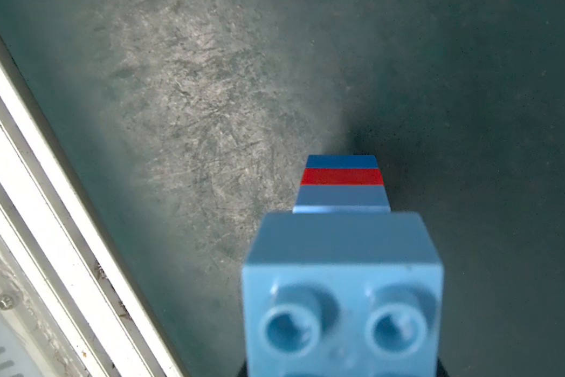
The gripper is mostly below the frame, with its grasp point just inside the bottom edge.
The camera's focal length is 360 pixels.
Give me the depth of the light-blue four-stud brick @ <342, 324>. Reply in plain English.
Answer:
The camera is separated from the light-blue four-stud brick @ <342, 324> by 2.3 inches.
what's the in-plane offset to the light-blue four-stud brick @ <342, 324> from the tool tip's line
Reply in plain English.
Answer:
Relative to where the gripper currently aims, the light-blue four-stud brick @ <342, 324> lies 0.1 inches to the right and 1.5 inches up.
